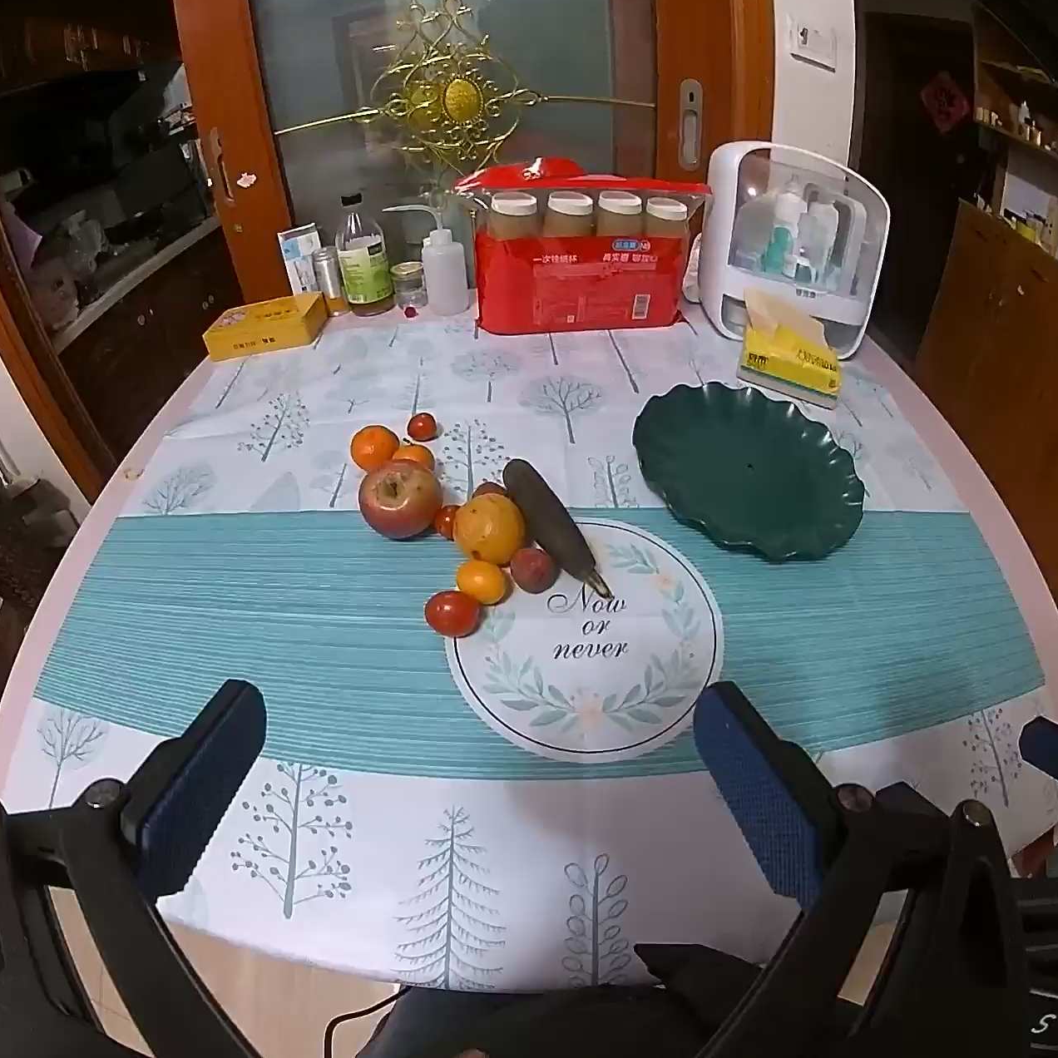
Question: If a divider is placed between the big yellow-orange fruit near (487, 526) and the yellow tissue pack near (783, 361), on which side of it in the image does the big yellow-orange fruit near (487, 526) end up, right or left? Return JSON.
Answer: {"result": "left"}

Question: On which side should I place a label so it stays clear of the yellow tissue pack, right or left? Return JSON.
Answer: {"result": "left"}

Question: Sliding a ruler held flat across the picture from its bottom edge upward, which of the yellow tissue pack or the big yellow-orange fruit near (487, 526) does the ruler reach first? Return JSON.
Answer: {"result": "the big yellow-orange fruit"}

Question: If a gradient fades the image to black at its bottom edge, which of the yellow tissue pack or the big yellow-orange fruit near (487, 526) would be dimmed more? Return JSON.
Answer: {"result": "the big yellow-orange fruit"}

